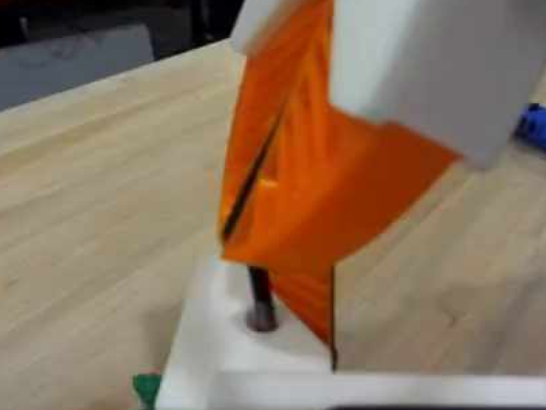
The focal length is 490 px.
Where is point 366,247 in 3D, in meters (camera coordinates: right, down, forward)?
(0.080, 0.036, 0.413)

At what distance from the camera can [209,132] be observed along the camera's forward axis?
22.08 inches

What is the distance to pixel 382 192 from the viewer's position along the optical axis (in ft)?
0.349

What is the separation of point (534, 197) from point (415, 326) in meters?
0.218

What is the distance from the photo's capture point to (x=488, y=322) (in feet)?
1.149

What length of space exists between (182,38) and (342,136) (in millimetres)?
3249

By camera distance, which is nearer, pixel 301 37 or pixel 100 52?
pixel 301 37

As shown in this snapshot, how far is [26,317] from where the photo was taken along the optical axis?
36.4 centimetres

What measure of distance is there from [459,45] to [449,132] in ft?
0.055

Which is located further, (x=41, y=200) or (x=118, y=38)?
(x=118, y=38)

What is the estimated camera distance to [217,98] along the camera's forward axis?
0.626 metres

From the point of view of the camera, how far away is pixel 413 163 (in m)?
0.100

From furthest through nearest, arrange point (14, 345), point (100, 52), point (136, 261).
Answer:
point (100, 52)
point (136, 261)
point (14, 345)

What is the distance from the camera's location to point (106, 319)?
36.0 cm

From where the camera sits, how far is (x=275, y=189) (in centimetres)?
12.7

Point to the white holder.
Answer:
(239, 345)

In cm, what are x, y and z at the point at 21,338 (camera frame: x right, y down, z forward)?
(-16.6, 8.8, 35.0)
